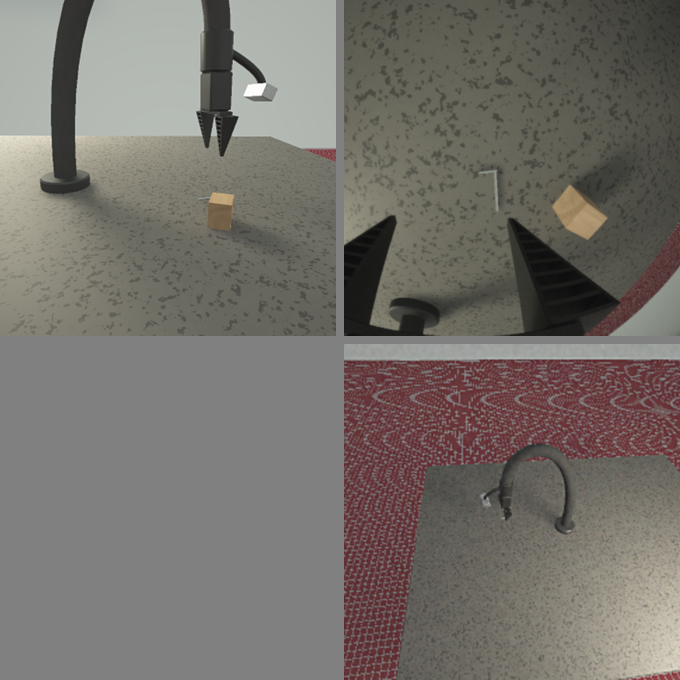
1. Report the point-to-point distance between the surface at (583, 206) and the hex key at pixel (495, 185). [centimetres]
About 8.3cm apart.
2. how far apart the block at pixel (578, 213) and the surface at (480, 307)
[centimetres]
It's about 23.5cm.
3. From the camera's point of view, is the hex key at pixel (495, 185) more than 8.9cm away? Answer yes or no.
Yes
